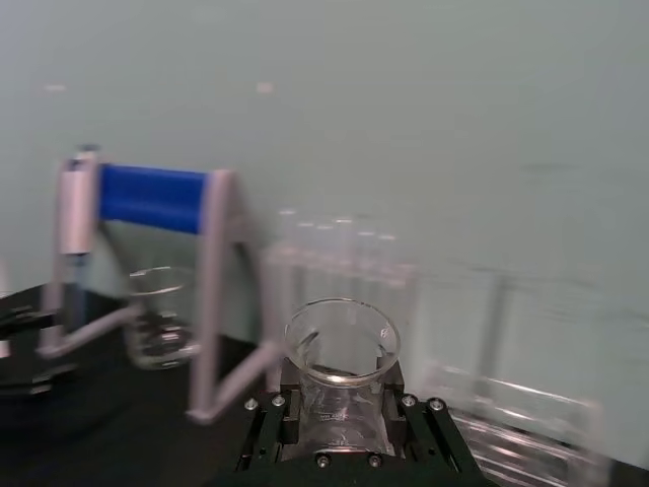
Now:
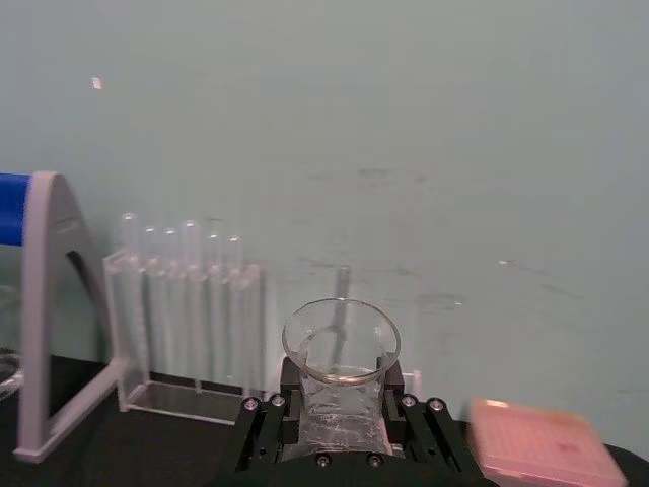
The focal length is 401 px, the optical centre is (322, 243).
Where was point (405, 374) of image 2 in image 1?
[573, 401]
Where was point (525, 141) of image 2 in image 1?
out of view
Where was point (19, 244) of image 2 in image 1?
[196, 233]
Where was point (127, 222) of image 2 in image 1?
[286, 217]
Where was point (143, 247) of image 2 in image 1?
[298, 241]
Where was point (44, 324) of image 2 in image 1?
[215, 305]
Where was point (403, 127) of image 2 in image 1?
[590, 113]
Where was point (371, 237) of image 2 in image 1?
[539, 241]
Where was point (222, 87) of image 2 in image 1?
[380, 83]
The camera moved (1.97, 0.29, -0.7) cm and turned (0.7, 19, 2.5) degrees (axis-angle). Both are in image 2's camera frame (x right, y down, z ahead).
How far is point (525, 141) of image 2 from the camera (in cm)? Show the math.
In image 1: out of view, so can't triangulate
Depth by eye ~ 37.2 cm
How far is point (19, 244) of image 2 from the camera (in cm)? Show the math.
In image 1: (196, 233)
Lens distortion: small
Without the rotation = (196, 233) rotated by (-0.7, -19, -2.5) degrees = (26, 246)
Parallax in x = 26 - 19 = 7 px, too small to triangulate
Depth by eye ~ 38.3 cm
